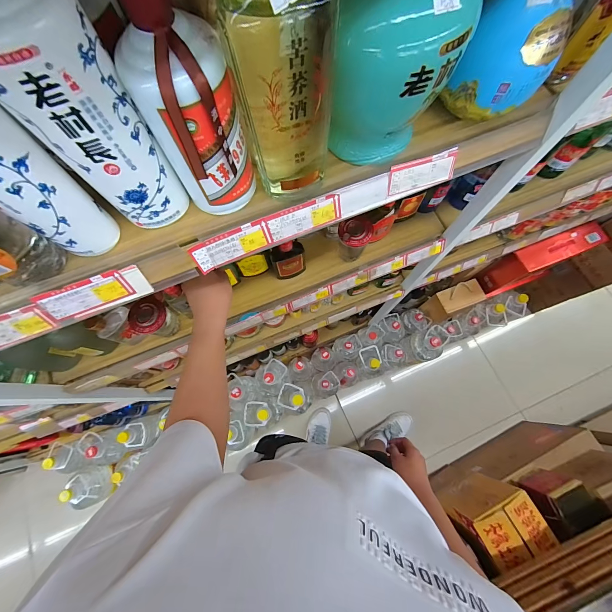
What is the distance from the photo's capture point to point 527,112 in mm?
354

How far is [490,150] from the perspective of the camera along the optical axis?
0.372 metres

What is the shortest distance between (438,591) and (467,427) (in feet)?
5.181

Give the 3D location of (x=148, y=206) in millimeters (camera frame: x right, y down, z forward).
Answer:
(-161, -101, 289)

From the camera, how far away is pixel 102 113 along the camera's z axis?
204mm

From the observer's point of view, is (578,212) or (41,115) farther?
(578,212)

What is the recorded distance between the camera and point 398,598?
19.8 centimetres

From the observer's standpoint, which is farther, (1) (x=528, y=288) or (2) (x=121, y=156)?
(1) (x=528, y=288)

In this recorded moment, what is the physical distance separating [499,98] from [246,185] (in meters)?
0.276

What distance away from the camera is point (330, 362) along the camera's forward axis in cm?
137.9

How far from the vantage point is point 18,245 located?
0.963 ft

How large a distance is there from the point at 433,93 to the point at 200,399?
0.457 meters

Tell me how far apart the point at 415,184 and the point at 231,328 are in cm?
42.4

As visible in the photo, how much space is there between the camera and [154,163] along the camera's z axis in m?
0.261

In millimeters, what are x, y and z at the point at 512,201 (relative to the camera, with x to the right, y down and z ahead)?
(483, -244, 684)

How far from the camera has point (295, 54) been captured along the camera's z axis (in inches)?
7.45

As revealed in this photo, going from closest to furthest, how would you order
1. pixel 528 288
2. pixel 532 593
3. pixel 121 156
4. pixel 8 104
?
1. pixel 8 104
2. pixel 121 156
3. pixel 532 593
4. pixel 528 288

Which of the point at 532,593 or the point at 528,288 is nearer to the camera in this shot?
the point at 532,593

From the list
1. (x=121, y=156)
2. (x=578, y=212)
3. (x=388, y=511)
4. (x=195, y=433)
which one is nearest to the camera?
(x=121, y=156)

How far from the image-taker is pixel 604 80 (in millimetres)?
314

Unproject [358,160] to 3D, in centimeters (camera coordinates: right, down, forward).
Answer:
(6.2, -16.9, 33.9)

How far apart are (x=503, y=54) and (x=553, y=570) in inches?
40.61

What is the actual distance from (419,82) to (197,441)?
1.399 feet
